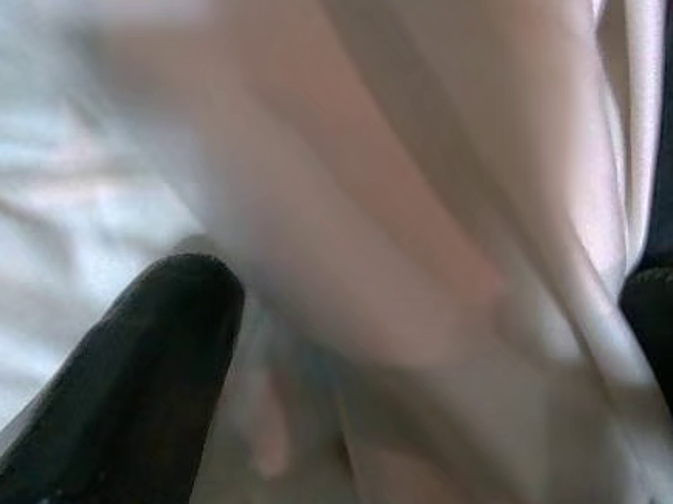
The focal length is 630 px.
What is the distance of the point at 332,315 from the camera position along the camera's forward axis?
0.295 ft

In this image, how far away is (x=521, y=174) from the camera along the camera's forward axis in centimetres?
8.2

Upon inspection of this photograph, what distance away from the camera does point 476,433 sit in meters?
0.088

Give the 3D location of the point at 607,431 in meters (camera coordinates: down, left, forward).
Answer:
(0.025, -0.038, 0.084)

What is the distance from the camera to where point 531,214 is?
0.082m

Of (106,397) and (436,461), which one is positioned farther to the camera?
(436,461)

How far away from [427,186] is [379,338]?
22 millimetres

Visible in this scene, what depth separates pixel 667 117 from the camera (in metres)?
0.088

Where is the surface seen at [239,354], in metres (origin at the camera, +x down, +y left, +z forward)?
(0.016, 0.015, 0.101)

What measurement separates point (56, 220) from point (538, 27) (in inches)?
3.07

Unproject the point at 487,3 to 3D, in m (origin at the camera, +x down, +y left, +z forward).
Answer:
(-0.032, -0.020, 0.080)

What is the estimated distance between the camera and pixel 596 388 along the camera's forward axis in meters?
0.085

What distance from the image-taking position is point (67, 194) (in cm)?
10.3

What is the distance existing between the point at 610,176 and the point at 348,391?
49 millimetres

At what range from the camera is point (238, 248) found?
0.094 metres

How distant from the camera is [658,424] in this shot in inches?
3.25

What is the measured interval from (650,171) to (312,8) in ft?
0.172

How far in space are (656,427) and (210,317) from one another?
0.206 ft

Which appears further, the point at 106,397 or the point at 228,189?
the point at 228,189

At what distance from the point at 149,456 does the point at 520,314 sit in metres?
0.050
